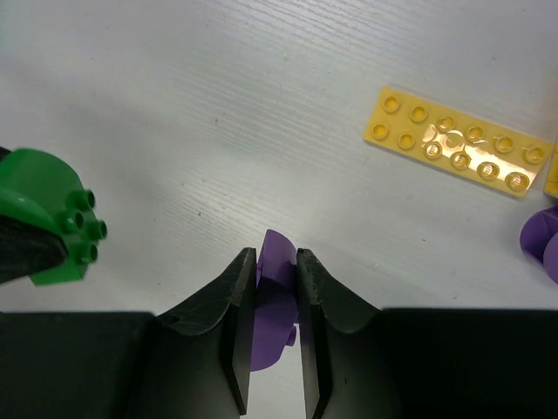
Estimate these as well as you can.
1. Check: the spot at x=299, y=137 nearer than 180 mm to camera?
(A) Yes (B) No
B
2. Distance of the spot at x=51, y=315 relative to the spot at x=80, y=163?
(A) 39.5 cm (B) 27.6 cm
B
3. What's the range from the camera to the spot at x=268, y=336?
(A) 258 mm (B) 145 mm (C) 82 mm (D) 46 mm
B
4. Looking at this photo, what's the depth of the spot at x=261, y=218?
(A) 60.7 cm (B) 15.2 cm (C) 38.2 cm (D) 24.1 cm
D
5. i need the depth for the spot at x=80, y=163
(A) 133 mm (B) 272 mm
B
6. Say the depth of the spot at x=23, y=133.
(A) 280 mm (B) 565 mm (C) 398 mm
A
